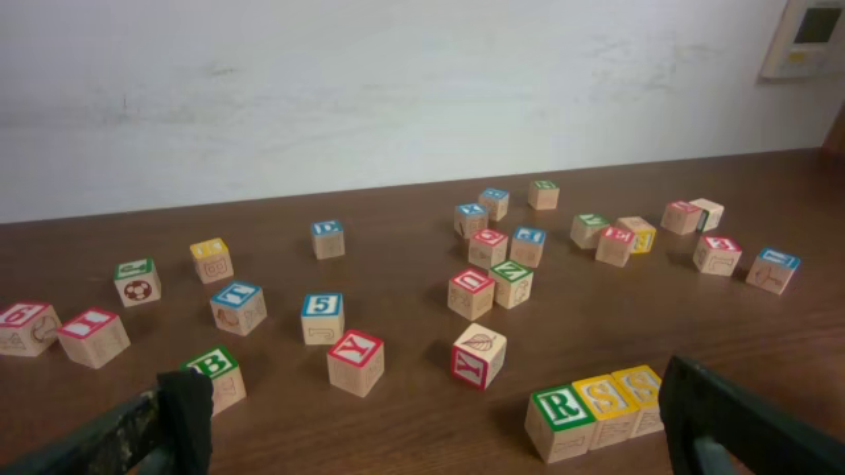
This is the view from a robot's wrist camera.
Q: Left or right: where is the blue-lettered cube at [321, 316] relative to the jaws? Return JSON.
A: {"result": "left"}
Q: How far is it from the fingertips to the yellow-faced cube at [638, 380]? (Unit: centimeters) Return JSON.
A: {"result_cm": 24.7}
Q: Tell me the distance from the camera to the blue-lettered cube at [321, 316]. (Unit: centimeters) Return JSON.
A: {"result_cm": 33.9}
